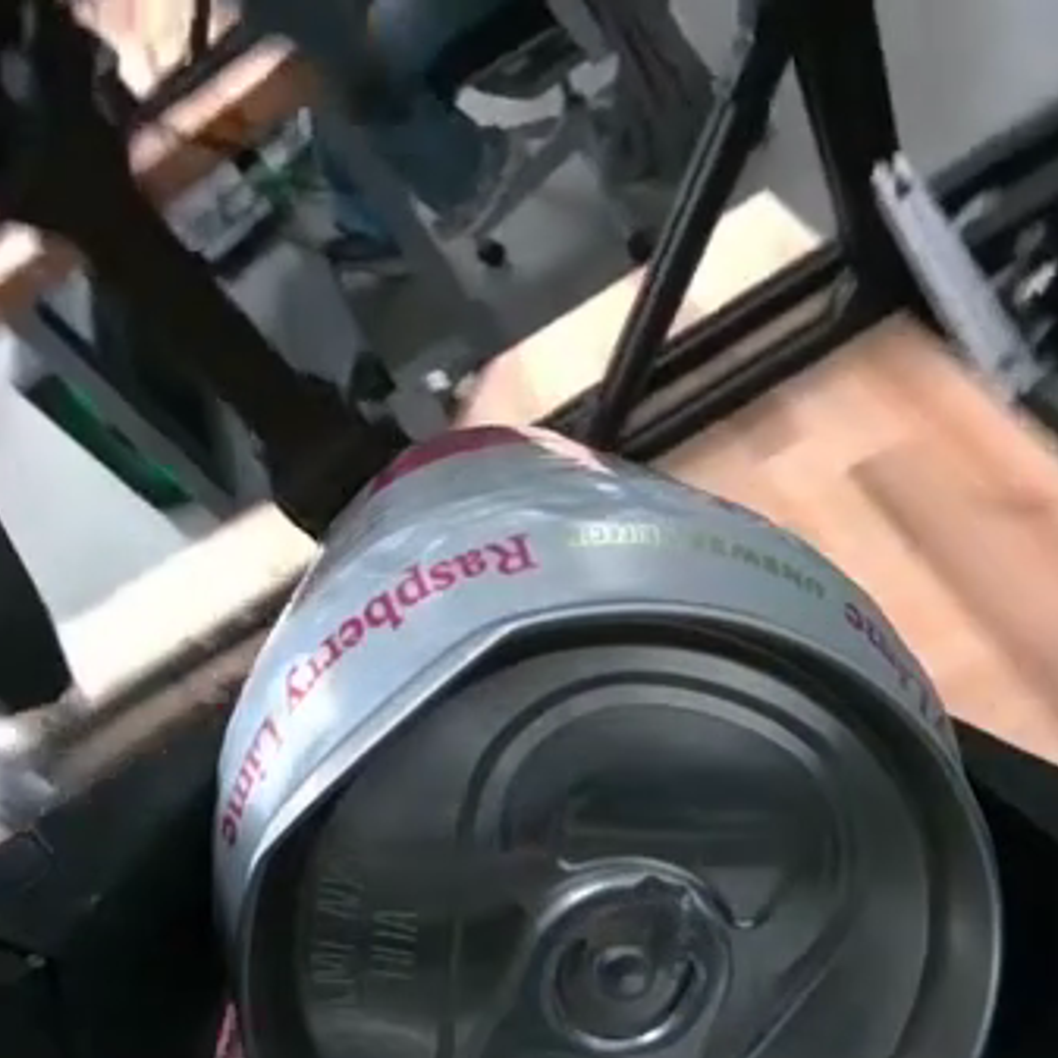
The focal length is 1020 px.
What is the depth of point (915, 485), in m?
0.575
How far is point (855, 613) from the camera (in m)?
0.079
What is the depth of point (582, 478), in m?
0.088
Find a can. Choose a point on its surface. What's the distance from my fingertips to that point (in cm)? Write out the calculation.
Where the fingertips would meet: at (568, 752), depth ~ 11.0 cm
Can: at (610, 874), depth ~ 7.3 cm
Ahead = object depth - fingertip depth = 7.3 - 11.0 = -3.7 cm
Right of the fingertips ~ 0.0 cm
Down from the fingertips ~ 0.3 cm
Straight-line distance = sqrt(ahead**2 + right**2 + down**2) = sqrt((-3.7)**2 + 0.0**2 + 0.3**2) = 3.7 cm
